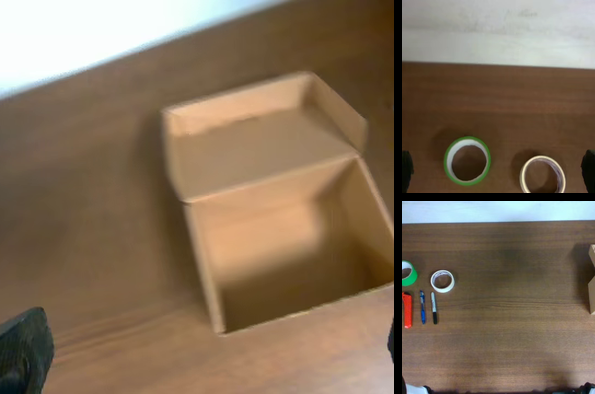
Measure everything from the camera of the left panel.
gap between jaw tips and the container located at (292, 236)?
363 mm
